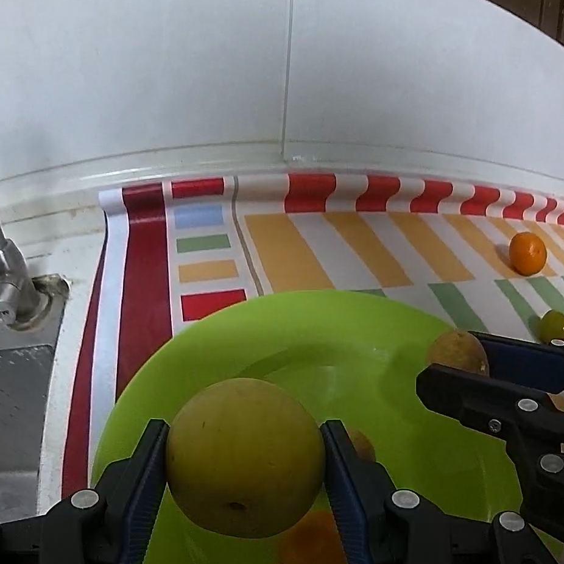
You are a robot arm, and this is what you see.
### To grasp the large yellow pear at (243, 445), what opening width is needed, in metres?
0.045 m wide.

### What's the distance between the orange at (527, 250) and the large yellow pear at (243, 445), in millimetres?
Just about 323 mm.

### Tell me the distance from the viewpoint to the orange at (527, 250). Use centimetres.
The depth is 26.1 cm.

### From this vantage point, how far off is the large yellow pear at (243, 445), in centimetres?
The camera is 9.5 cm from the large yellow pear at (243, 445).

